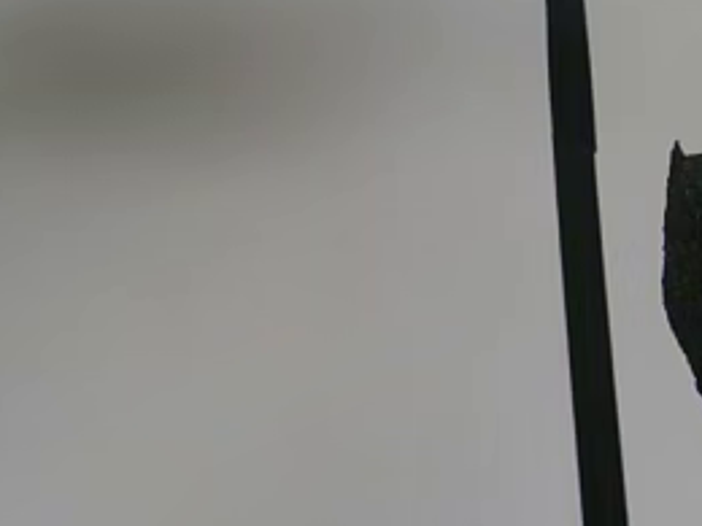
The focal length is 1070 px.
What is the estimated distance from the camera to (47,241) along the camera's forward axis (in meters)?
0.451

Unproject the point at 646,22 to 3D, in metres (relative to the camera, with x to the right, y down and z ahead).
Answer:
(0.139, -0.113, 0.485)

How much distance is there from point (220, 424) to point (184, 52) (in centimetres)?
16.7

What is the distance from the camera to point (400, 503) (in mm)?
423

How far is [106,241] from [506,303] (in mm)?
169

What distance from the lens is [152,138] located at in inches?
18.32

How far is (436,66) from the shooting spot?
47.7 centimetres

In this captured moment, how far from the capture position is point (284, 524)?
42.1 centimetres

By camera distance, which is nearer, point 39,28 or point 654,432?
point 654,432

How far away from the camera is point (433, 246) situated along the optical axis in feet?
1.487

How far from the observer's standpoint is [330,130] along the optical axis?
468 millimetres

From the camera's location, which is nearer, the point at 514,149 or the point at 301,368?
the point at 301,368

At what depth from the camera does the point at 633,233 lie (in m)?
0.456

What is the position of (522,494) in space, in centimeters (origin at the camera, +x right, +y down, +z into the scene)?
(6.7, 8.9, 42.5)

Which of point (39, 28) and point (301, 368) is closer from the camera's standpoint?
point (301, 368)

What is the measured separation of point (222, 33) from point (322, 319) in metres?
0.141

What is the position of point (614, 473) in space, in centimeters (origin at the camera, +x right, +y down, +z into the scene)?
(10.3, 8.1, 42.8)

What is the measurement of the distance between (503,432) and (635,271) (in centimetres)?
8.9

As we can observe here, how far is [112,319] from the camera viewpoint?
442 mm

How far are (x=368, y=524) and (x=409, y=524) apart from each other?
15 mm

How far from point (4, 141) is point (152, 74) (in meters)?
0.070
